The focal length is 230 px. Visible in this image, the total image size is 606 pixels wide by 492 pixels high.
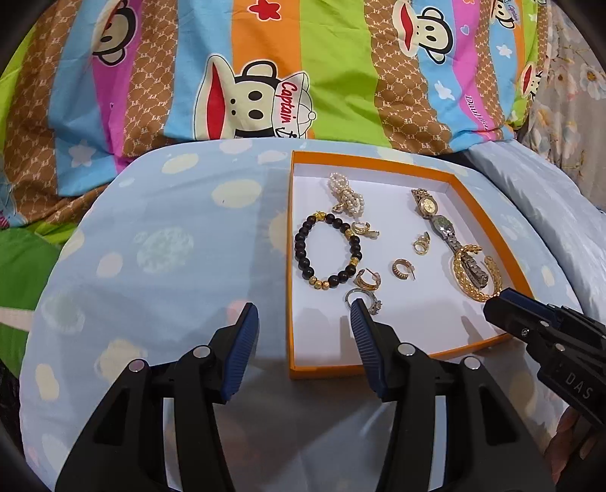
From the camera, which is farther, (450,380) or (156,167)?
(156,167)

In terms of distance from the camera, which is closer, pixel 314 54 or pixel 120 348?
pixel 120 348

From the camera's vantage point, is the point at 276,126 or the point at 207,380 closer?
the point at 207,380

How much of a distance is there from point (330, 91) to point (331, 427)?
469mm

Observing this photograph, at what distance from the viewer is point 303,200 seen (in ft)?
0.718

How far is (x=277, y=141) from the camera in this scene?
31.4 cm

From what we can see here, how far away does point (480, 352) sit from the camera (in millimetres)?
122

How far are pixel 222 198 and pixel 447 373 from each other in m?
0.219

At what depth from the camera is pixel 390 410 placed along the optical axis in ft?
0.333

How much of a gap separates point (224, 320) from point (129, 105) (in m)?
0.471

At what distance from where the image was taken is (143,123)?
306 millimetres

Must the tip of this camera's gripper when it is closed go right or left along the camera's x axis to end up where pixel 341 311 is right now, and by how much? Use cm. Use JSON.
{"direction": "right", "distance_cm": 2.5}

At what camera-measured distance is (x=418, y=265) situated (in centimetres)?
17.5

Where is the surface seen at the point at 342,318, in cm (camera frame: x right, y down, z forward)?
(2.6, 4.6, 14.1)

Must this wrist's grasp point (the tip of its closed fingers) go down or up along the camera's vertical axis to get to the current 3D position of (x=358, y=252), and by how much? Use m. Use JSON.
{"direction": "up", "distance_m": 0.030}

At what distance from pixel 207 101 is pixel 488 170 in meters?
0.543

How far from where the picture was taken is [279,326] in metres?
0.135

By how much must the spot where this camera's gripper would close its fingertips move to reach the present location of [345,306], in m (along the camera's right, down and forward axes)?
(0.028, 0.004, 0.017)

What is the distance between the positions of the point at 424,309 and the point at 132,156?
1.652 feet

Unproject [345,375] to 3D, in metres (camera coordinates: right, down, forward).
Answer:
(0.024, 0.071, 0.113)

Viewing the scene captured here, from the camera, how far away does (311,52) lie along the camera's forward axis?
0.321 m

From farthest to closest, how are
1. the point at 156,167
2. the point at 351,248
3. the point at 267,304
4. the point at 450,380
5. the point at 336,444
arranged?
1. the point at 156,167
2. the point at 351,248
3. the point at 267,304
4. the point at 336,444
5. the point at 450,380

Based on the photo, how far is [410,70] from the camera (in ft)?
1.190

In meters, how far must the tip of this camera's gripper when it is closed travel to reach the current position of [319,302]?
0.021

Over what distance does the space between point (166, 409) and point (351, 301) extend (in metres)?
0.136

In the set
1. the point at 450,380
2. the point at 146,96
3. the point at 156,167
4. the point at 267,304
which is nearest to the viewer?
the point at 450,380

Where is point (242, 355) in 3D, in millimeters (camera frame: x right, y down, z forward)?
(-25, 46, 88)
